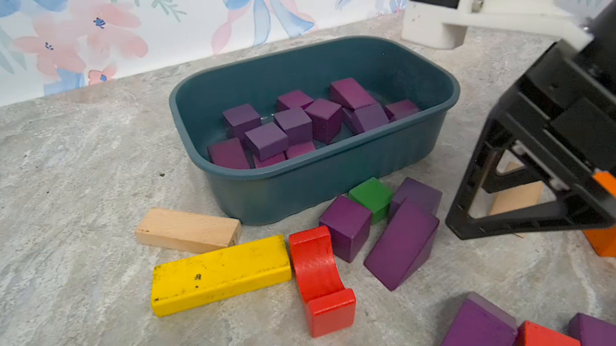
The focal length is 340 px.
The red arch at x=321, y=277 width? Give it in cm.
Maybe 2.8 cm.

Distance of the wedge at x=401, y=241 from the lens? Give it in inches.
The camera is 9.2 in from the wedge at x=401, y=241.

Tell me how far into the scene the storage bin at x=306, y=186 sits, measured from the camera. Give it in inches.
10.1 in or so.

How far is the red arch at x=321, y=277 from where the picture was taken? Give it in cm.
Depth: 22.5 cm.

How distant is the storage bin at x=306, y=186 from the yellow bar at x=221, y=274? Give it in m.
0.083 m

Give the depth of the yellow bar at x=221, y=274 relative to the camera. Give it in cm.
I'd estimate 22.4 cm.

